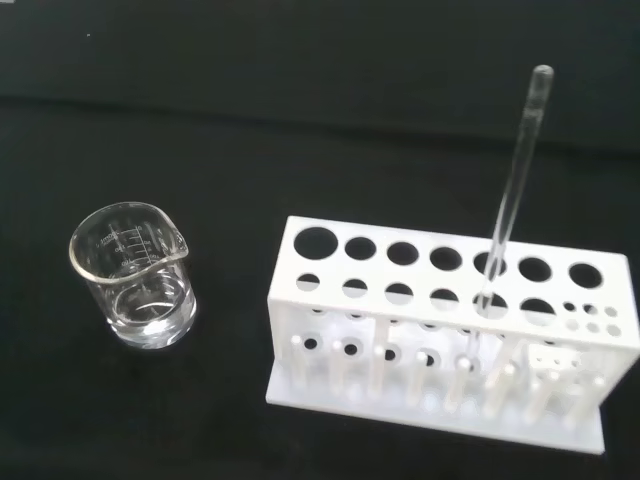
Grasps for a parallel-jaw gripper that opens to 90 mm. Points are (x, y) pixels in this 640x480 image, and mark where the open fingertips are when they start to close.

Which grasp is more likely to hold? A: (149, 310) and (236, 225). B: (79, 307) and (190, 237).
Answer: B

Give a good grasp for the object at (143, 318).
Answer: [[67, 289], [196, 240]]

